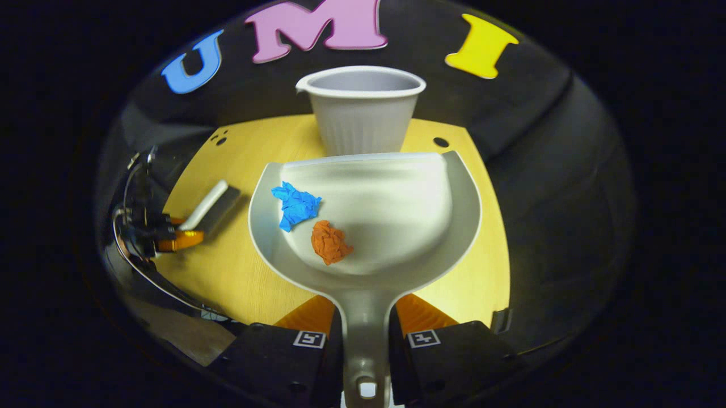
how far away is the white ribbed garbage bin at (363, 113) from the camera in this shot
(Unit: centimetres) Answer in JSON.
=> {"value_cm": 23.1}
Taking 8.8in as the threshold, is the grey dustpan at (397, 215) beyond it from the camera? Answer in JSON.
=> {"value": false}
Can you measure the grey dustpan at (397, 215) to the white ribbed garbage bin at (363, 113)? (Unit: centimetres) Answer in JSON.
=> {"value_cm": 17.8}
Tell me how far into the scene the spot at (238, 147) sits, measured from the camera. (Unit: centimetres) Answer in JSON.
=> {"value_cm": 47.3}
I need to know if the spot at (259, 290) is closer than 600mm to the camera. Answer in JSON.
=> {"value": true}
